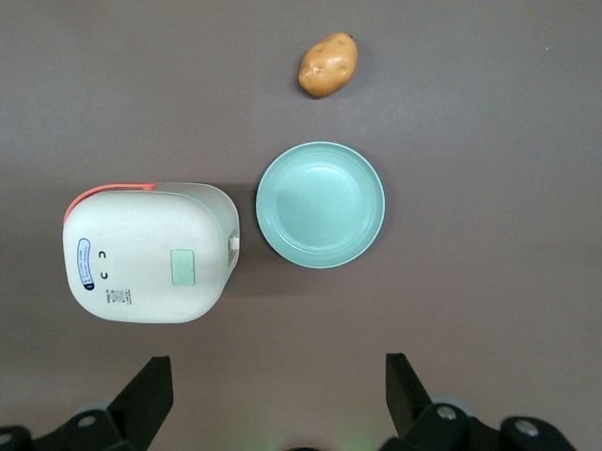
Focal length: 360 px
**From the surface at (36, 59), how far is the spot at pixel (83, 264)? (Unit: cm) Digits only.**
36.1

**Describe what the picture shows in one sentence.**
A white appliance with a reddish handle, a round turquoise plate and a potato sit on a grey-brown surface, with two black gripper parts at the bottom edge.

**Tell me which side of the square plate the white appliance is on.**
The plate is round, not square, and the white appliance is to its left.

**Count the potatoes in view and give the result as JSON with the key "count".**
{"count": 1}

